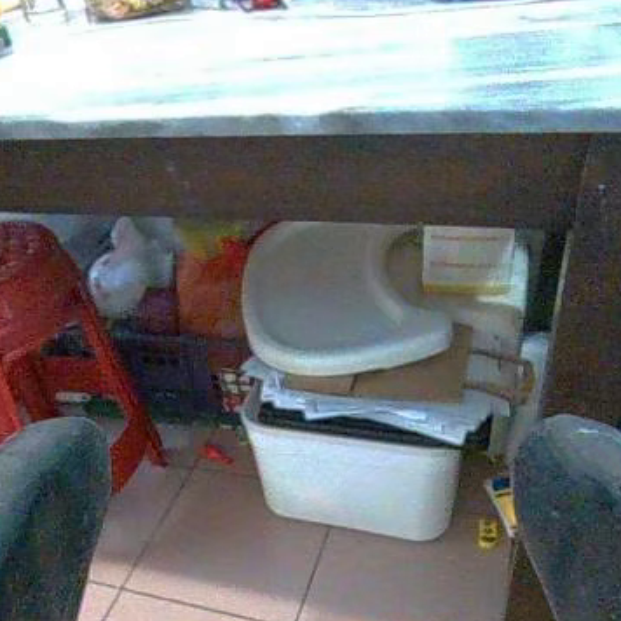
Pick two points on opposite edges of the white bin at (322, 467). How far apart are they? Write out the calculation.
True span ≈ 28.8 cm
Edges: (251, 446), (451, 507)
Span in the image = √((451 − 251)² + (507 − 446)²) = 209 px
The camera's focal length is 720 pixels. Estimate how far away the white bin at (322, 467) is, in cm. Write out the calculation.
Depth = focal length × true span / span in the image = 720 × 28.8 / 209 = 99.2 cm
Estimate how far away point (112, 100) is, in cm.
55.8
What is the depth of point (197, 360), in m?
1.187
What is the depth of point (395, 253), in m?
1.095
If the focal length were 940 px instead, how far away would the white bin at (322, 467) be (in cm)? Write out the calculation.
Depth = focal length × true span / span in the image = 940 × 28.8 / 209 = 129.5 cm
